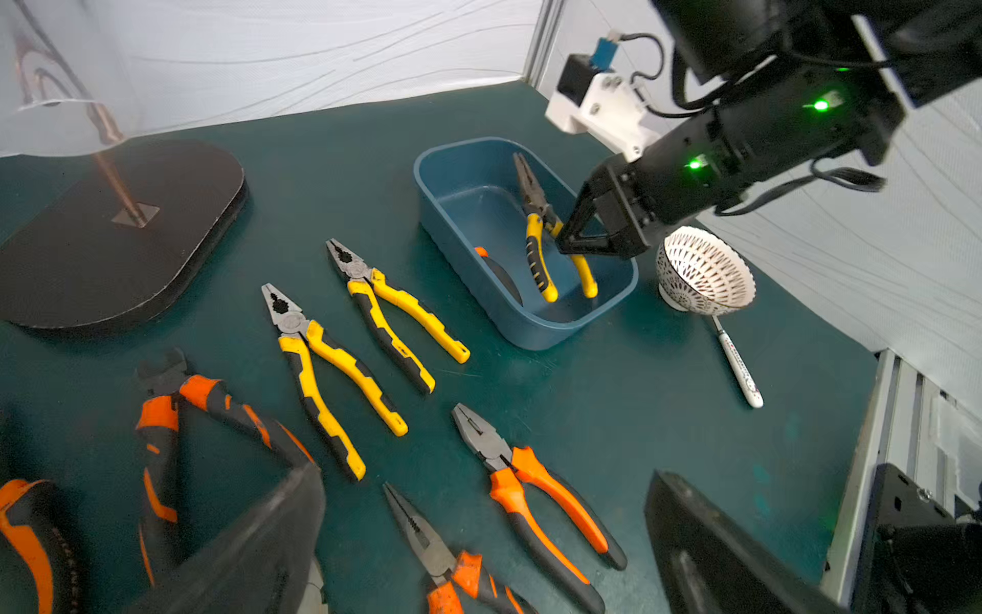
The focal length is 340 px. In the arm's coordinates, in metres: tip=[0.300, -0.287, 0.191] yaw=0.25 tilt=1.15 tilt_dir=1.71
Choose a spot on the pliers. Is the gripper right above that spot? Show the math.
Pliers: pixel (513, 463)
Spot straight below the gripper: (424, 546)
Gap right in the picture ≈ 0.061 m
Gap up in the picture ≈ 0.049 m
Picture right, in the arm's axes = (cos(yaw), sin(yaw)) = (cos(0.25), sin(0.25)) = (0.969, 0.247)
Picture up, in the arm's axes = (-sin(yaw), cos(yaw)) = (-0.247, 0.969)
Move = gap right × picture right + gap up × picture up = 0.061 × (0.969, 0.247) + 0.049 × (-0.247, 0.969) = (0.047, 0.063) m
New position = tip + move = (0.300, -0.287) + (0.047, 0.063) = (0.347, -0.224) m
Length of the move = √(0.047² + 0.063²) = 0.079 m
Lined up (within 0.02 m)? 0.079 ≥ 0.02, so no
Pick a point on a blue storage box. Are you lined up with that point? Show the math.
Blue storage box: pixel (465, 173)
Spot straight below the gripper: (424, 546)
Gap right in the picture ≈ 0.009 m
Gap up in the picture ≈ 0.364 m
Picture right, in the arm's axes = (cos(yaw), sin(yaw)) = (cos(0.25), sin(0.25)) = (0.969, 0.247)
Picture up, in the arm's axes = (-sin(yaw), cos(yaw)) = (-0.247, 0.969)
Move = gap right × picture right + gap up × picture up = 0.009 × (0.969, 0.247) + 0.364 × (-0.247, 0.969) = (-0.081, 0.355) m
New position = tip + move = (0.300, -0.287) + (-0.081, 0.355) = (0.219, 0.068) m
Length of the move = √((-0.081)² + 0.355²) = 0.364 m
Lined up (within 0.02 m)? 0.364 ≥ 0.02, so no
